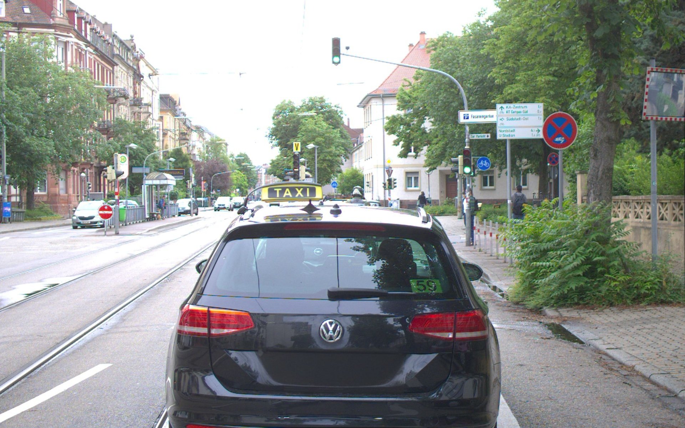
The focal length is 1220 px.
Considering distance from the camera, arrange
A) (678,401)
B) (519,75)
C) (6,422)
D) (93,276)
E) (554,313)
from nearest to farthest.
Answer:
1. (6,422)
2. (678,401)
3. (554,313)
4. (93,276)
5. (519,75)

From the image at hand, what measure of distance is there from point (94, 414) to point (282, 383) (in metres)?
3.53

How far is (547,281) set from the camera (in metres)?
18.0

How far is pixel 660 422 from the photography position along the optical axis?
877 cm

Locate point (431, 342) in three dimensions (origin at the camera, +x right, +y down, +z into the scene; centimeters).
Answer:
(43, 62, 578)

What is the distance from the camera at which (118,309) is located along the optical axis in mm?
16682

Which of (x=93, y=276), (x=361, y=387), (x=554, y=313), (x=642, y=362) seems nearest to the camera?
(x=361, y=387)

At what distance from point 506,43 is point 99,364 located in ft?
123

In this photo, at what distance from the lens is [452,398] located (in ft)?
18.8

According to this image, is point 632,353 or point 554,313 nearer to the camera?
point 632,353

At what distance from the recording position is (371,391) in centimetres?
582

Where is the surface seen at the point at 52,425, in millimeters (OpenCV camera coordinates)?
(-1928, 1434, 8189)

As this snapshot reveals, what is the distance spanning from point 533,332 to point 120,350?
207 inches

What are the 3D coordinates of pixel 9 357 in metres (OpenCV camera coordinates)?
(-3.17, 1.40, 11.71)

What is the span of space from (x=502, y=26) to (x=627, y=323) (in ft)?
139

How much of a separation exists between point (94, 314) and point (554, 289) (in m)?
6.48

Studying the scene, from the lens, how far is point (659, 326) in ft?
48.5

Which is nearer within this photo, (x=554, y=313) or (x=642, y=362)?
(x=642, y=362)

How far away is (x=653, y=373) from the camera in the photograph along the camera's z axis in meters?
11.1

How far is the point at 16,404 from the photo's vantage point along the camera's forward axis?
9.02 m

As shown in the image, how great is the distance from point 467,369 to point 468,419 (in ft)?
0.76

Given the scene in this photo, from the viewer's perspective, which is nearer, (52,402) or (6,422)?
(6,422)

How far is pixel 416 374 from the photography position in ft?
18.9
